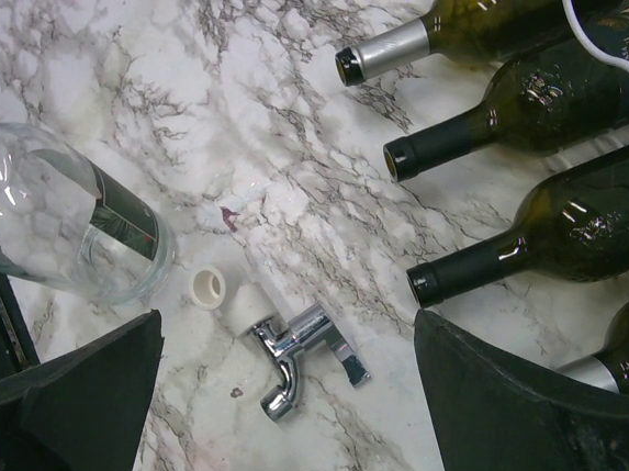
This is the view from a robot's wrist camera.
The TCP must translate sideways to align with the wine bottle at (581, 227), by 0.17 m right.
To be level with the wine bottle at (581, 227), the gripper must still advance 0.10 m.
